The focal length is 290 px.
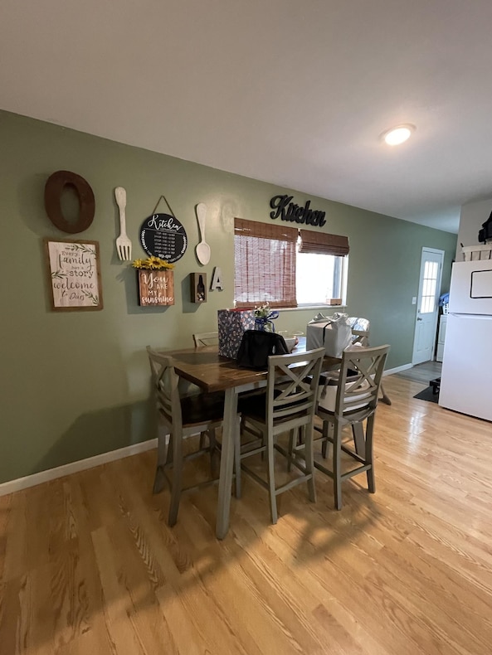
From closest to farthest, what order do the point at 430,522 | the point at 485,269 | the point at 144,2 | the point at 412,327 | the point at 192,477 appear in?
1. the point at 144,2
2. the point at 430,522
3. the point at 192,477
4. the point at 485,269
5. the point at 412,327

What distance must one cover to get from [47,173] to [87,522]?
2.18m

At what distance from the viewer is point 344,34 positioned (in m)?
1.27

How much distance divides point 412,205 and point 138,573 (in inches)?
176

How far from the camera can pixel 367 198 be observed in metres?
3.51

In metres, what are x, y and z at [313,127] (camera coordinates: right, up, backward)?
(0.44, 1.32, -1.97)

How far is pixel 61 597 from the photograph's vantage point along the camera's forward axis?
1.24 meters

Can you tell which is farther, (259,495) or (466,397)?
(466,397)

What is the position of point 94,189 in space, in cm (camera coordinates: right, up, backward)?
(-107, 97, -205)

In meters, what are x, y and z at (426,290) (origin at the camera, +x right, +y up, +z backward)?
(3.18, 0.64, -5.24)

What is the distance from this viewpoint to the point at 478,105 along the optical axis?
5.70ft

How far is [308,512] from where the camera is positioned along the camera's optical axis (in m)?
1.76

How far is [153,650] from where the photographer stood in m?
1.06

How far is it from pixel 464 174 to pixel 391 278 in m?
1.82

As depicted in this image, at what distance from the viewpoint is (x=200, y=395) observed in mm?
2027

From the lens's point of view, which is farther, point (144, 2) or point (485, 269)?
point (485, 269)

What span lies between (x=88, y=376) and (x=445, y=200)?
14.0 ft

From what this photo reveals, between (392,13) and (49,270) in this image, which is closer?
(392,13)

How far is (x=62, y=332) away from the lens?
6.57 ft

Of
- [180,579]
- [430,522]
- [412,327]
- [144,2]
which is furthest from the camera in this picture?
[412,327]

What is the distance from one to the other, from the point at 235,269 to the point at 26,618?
2576 millimetres

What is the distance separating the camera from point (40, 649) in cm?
105

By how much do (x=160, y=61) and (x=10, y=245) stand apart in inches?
53.6
